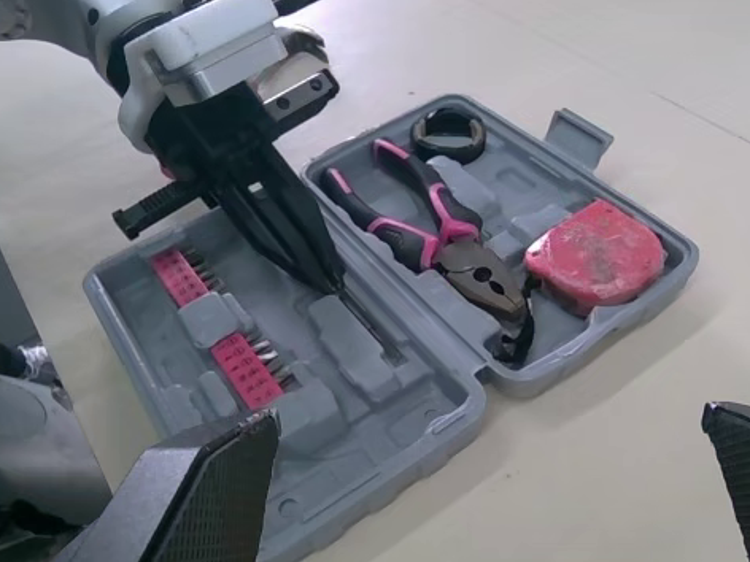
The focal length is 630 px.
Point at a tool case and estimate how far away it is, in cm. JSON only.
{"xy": [372, 421], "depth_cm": 26.6}
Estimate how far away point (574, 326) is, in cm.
29.0
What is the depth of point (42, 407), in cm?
42.0
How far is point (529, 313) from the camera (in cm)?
29.3
